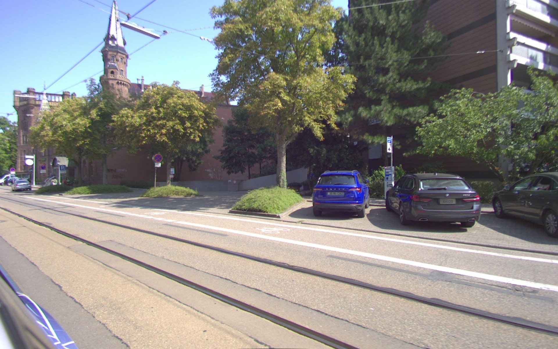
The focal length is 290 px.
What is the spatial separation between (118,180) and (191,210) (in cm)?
3243

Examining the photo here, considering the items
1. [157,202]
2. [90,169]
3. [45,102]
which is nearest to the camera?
[157,202]

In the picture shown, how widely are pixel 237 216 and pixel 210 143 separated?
28029 mm

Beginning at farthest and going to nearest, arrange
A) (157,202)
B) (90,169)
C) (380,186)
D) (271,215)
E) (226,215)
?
1. (90,169)
2. (157,202)
3. (380,186)
4. (226,215)
5. (271,215)

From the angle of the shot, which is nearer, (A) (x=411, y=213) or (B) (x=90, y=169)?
(A) (x=411, y=213)

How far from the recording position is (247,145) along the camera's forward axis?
114 ft

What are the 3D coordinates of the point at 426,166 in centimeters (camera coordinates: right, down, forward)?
(922, -39, 1762)

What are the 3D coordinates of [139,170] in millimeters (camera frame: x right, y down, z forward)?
(-19300, -369, 41316)

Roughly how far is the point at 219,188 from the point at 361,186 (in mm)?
36863

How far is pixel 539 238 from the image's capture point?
20.9 feet

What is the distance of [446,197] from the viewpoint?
24.1ft

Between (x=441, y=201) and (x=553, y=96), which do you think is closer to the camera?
(x=441, y=201)

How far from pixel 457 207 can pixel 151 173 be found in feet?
135

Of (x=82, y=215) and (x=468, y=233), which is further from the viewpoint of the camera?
(x=82, y=215)

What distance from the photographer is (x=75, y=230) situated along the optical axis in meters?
8.38

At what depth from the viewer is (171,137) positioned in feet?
71.8

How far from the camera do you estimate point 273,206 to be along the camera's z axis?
1091 cm

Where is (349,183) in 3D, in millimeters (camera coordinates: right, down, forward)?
(2468, 315, 9595)

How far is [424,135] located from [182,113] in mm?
15034

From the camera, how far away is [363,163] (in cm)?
1843

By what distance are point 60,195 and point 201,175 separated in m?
19.6

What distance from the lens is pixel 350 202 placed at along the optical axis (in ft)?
29.9

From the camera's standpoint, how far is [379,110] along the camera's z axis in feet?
50.3
